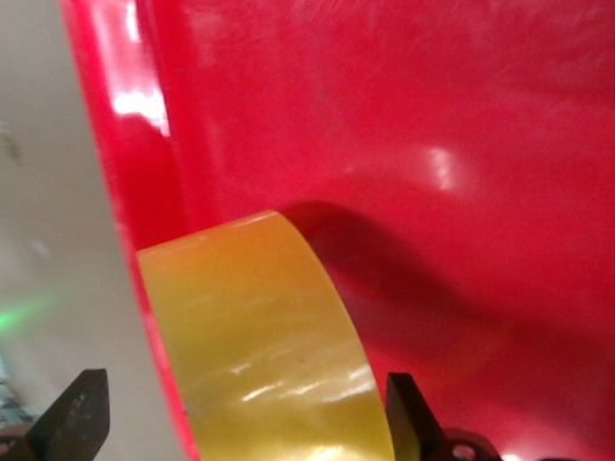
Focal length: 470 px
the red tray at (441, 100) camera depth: 130 mm
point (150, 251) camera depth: 156 mm
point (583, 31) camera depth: 103 mm
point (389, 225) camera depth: 160 mm
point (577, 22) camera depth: 103 mm
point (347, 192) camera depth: 167 mm
